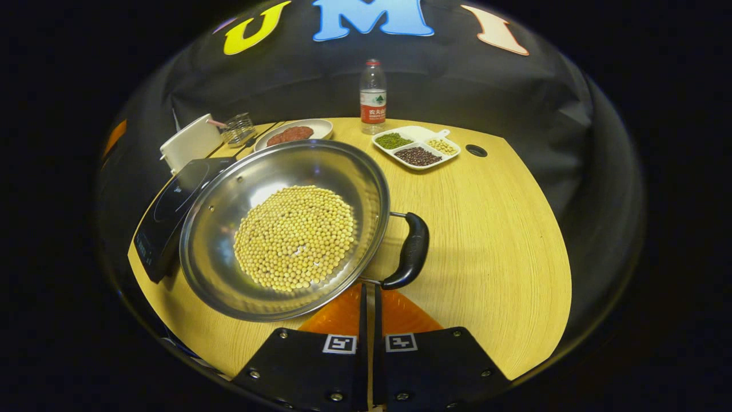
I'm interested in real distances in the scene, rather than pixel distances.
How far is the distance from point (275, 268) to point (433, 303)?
18.0cm

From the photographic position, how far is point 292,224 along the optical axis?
0.222 metres

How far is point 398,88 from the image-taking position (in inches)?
15.68

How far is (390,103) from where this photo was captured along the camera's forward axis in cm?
44.1

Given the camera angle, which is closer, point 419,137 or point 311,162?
point 311,162

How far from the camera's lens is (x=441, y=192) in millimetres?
268

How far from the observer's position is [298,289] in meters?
0.165

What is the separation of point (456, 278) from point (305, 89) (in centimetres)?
65.5

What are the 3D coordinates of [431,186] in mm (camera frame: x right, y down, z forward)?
(103, -44, 279)

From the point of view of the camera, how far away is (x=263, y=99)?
1.531ft

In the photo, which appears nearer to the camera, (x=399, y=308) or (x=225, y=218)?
(x=399, y=308)

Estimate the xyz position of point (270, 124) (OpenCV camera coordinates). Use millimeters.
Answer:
(-349, -351, 527)

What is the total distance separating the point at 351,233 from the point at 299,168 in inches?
5.82

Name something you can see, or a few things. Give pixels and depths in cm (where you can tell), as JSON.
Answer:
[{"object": "black induction cooktop", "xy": [166, 212]}, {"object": "black loop handle", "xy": [409, 252]}, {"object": "wooden tabletop", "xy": [492, 229], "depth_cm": 21.4}]

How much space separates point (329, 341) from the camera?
6.3cm

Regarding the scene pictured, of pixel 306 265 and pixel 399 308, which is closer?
pixel 399 308

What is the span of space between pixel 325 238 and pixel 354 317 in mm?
127

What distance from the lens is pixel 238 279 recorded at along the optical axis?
165mm
